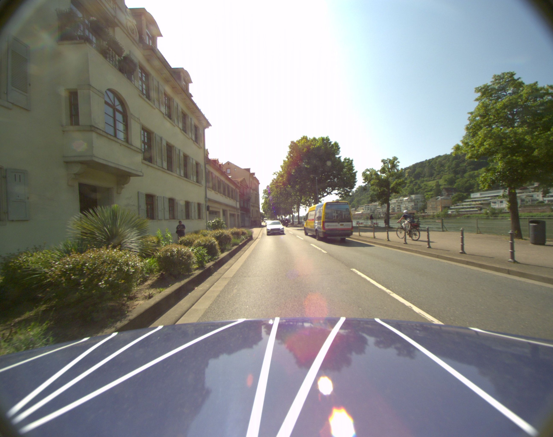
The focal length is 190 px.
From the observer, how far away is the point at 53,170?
6.44 meters

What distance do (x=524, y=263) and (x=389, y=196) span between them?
1685cm

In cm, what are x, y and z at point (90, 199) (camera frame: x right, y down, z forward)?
(-823, -92, 855)

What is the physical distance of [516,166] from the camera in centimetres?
790

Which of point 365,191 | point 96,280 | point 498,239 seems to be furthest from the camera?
point 365,191

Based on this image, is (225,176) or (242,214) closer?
(225,176)

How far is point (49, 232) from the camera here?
6292 mm

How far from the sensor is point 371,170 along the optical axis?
71.4ft

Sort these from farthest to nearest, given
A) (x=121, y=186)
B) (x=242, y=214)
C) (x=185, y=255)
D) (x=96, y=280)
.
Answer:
(x=242, y=214) > (x=121, y=186) > (x=185, y=255) > (x=96, y=280)

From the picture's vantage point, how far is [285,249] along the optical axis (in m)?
10.4

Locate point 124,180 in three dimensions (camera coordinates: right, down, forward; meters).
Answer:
(-6.90, -1.81, 8.76)

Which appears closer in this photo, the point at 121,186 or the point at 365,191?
the point at 121,186

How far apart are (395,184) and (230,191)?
2217cm

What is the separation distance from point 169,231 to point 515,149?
19.0 meters

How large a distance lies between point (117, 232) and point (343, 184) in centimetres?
2926

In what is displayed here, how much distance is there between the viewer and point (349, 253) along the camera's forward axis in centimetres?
892

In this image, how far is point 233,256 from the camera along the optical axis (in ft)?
28.0

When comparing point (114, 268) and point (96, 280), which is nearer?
point (96, 280)

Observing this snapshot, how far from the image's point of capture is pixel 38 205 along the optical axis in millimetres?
6045

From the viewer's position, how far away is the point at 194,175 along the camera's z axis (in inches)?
659

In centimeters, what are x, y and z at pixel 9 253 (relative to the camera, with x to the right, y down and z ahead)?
(-737, 91, 535)

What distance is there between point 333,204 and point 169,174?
35.9 feet

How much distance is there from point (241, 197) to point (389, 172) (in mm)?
29105
